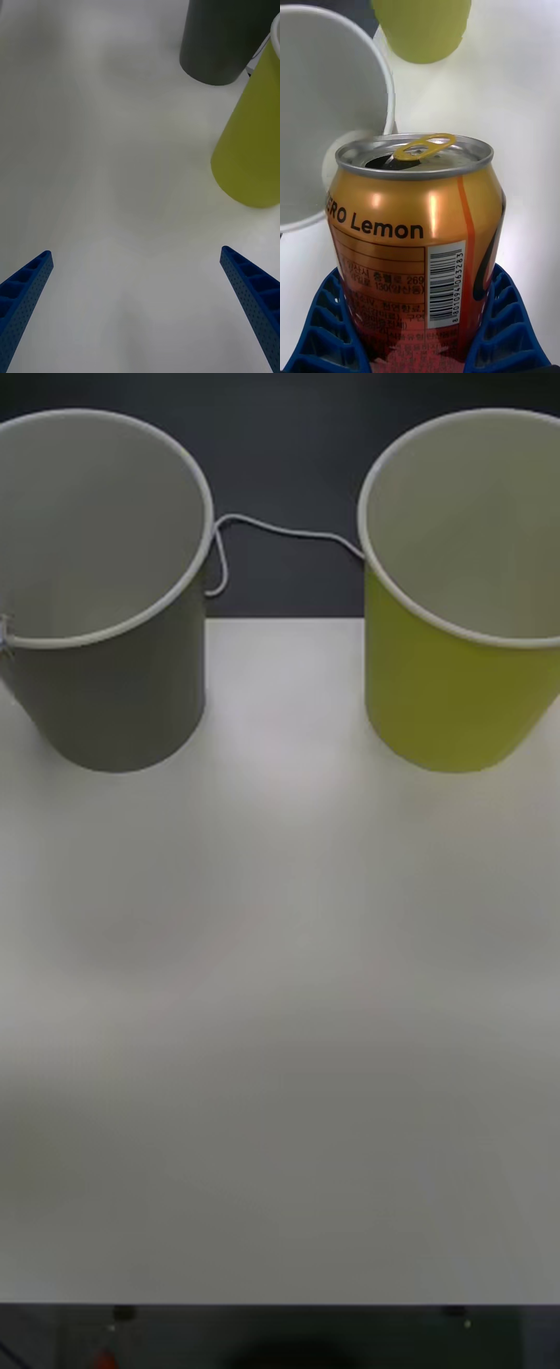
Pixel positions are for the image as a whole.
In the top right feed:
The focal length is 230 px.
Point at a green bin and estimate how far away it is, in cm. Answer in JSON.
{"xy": [422, 26], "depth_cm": 34.8}
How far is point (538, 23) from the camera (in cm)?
44.8
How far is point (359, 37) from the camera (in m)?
0.21
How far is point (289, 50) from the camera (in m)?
0.25
